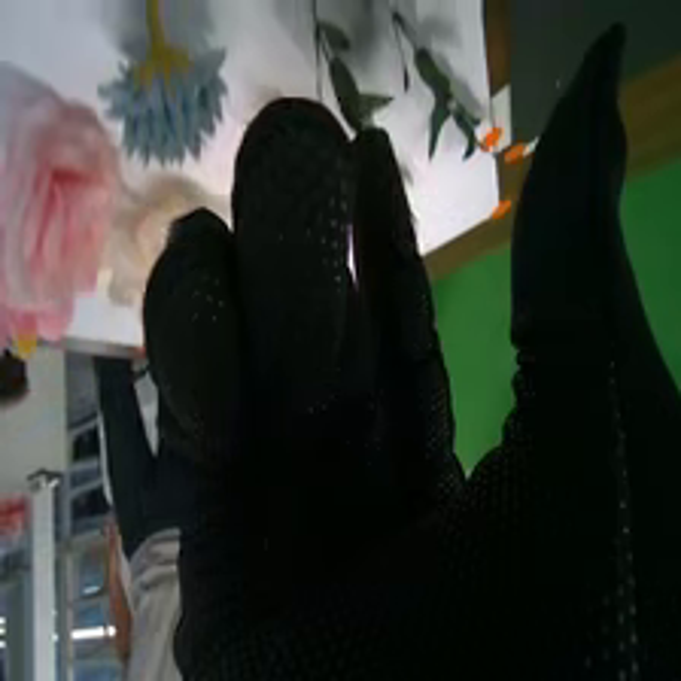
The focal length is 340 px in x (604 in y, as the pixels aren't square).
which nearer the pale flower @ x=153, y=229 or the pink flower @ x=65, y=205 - The pink flower.
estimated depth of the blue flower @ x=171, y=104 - 11.4 centimeters.
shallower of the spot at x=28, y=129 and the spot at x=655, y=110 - The spot at x=28, y=129.
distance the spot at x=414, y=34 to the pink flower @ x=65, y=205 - 13.7 centimeters.
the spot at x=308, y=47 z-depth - 12.8 centimeters.
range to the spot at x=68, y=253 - 13.0 centimeters.
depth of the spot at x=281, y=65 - 13.1 centimeters.
